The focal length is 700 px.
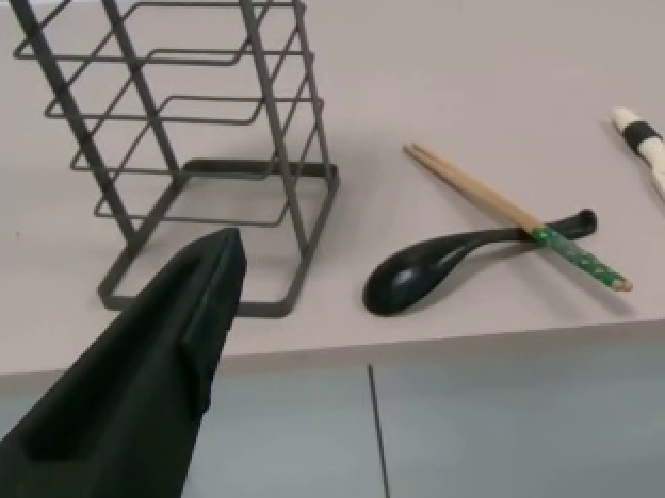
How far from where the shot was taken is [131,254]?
0.47 m

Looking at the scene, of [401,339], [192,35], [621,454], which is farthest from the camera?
[192,35]

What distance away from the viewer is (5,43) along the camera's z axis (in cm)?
79.0

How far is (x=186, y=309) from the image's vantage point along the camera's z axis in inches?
4.35

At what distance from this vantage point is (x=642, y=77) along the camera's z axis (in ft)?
2.00

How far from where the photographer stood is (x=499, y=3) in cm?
78.6

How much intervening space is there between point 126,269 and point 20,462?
392mm

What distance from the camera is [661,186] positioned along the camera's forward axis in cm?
46.3

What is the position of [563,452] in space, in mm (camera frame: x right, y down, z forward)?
(165, 146, 473)

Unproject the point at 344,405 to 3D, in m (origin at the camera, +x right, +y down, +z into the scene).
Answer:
(0.008, 0.099, 0.441)

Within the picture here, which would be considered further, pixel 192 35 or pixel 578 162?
pixel 192 35

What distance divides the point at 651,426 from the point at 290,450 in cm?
25.1

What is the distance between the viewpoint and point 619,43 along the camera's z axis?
67.3 cm

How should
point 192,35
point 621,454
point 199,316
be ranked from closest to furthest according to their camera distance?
point 199,316
point 621,454
point 192,35

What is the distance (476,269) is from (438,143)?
16.0 centimetres

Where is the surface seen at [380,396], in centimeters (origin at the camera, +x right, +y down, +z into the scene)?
(3.0, 9.3, 43.5)

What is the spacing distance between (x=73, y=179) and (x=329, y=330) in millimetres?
269

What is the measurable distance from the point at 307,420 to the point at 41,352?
0.16 meters

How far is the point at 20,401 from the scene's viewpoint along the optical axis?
44.6 centimetres

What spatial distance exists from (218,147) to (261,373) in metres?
0.24

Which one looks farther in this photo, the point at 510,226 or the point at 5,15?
the point at 5,15

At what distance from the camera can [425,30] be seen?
737 mm

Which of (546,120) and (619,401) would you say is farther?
(546,120)
